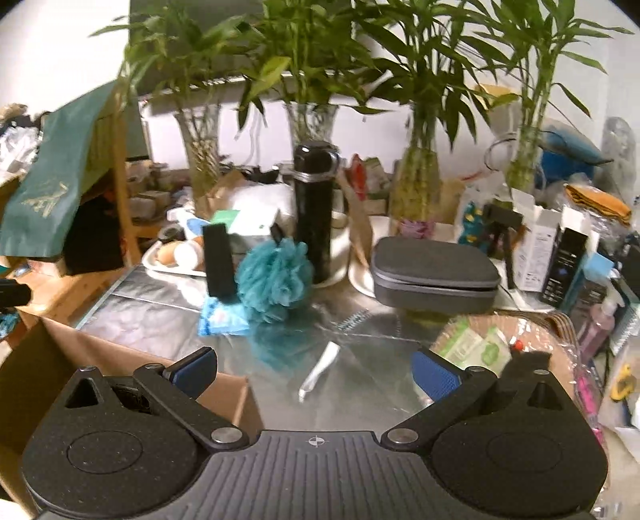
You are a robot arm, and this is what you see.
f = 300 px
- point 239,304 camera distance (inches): 18.0
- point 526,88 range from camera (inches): 15.7
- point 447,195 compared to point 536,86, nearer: point 536,86
